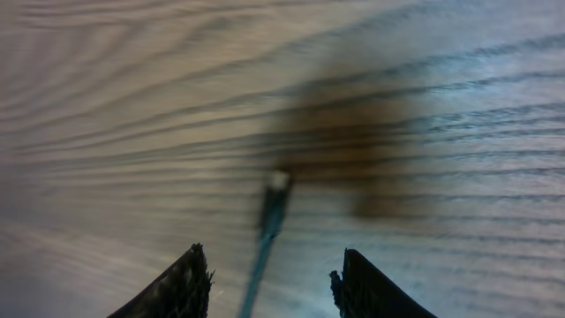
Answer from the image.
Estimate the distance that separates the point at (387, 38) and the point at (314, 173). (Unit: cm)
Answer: 6.0
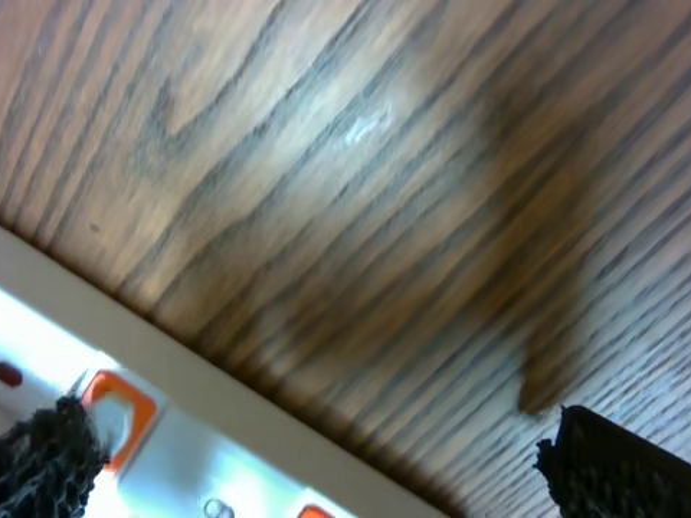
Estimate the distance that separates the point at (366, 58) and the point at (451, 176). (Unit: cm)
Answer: 2.8
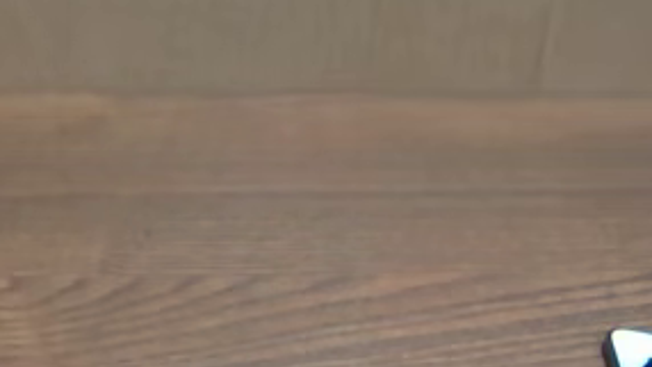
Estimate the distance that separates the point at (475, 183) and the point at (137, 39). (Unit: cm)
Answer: 28.6
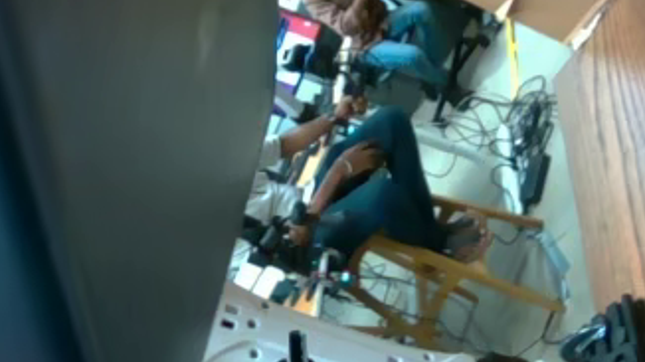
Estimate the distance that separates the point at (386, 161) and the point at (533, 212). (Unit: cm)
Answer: 66.7
